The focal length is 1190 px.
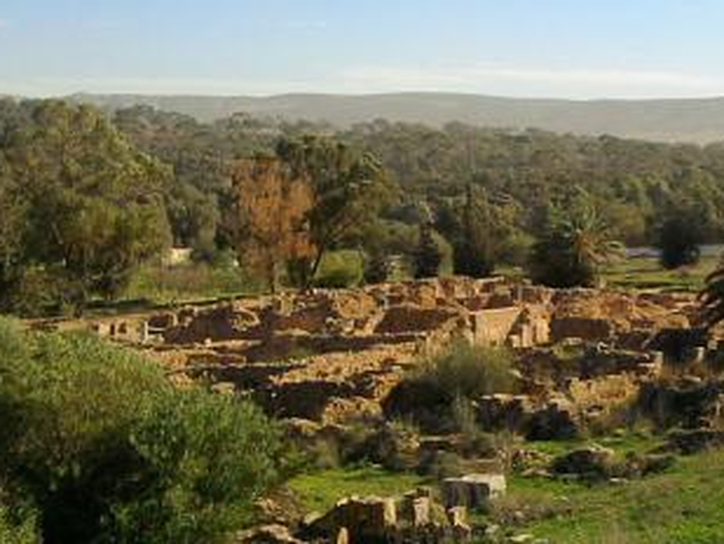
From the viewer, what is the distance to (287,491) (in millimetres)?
15722

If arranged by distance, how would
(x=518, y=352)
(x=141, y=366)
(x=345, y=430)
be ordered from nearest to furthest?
(x=141, y=366)
(x=345, y=430)
(x=518, y=352)

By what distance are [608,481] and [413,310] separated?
49.6 ft

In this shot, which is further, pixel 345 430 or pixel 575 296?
pixel 575 296

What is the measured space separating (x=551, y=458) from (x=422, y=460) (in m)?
1.95

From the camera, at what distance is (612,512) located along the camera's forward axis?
13.5 metres

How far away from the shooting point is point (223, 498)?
1361cm

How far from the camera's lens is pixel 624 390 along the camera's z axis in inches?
840

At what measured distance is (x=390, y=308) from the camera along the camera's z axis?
31461 mm

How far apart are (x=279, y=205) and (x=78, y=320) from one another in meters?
9.73

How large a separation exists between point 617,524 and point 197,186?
68.6 m

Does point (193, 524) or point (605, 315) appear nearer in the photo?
point (193, 524)

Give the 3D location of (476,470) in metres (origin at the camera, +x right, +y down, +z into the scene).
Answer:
(1.63, 2.78, 16.80)

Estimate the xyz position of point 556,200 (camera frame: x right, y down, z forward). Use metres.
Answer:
(10.79, -3.95, 65.16)

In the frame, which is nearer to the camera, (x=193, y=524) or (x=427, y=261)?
(x=193, y=524)

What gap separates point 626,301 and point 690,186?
44131 millimetres

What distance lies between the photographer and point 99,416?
14.1 m

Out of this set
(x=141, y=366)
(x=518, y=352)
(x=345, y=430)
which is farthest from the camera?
(x=518, y=352)

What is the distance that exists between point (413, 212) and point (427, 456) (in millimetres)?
52469

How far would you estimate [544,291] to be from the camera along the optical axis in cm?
3589

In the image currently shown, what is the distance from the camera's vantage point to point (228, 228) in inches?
1731

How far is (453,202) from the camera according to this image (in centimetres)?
5572

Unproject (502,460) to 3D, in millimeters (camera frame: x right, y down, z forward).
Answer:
(2017, 2696, 17009)
